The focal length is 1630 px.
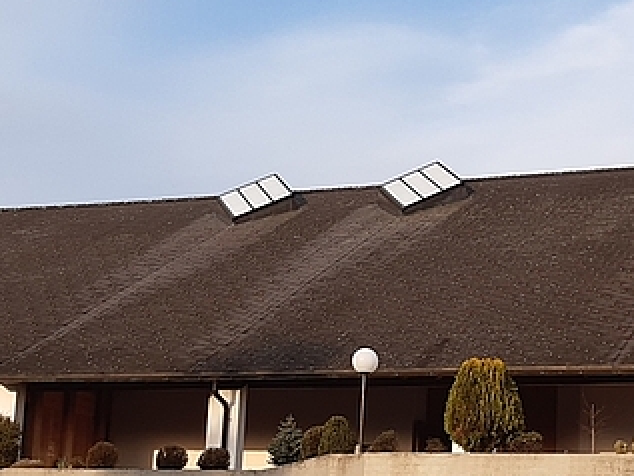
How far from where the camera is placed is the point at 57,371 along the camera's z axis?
27.1 m

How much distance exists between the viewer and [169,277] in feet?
104

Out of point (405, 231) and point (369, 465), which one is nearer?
point (369, 465)

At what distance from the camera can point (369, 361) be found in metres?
21.6

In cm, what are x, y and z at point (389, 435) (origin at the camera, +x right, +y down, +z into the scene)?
(102, 279, 2296)

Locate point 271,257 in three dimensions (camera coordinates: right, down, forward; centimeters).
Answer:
(-90, 37, 3184)

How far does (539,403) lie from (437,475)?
16.6 ft

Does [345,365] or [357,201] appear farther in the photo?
[357,201]

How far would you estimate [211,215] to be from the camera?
36.0m

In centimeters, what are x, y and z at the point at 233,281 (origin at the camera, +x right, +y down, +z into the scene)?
(-157, 81, 3060)

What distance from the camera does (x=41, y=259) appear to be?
114 ft

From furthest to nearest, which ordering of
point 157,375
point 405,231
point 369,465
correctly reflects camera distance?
point 405,231 → point 157,375 → point 369,465

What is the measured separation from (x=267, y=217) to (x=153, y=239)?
248cm

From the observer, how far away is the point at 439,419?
2679 centimetres

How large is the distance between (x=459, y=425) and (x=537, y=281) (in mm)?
5400

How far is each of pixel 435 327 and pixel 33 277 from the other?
11.0 meters

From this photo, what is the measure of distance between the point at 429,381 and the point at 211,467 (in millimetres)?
3682

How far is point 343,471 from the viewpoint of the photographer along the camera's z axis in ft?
72.3

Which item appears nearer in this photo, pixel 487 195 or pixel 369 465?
pixel 369 465

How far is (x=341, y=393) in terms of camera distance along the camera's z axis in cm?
2760

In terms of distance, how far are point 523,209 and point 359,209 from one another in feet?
13.1

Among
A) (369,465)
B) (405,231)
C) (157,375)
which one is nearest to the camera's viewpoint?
(369,465)

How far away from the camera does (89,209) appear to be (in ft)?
126
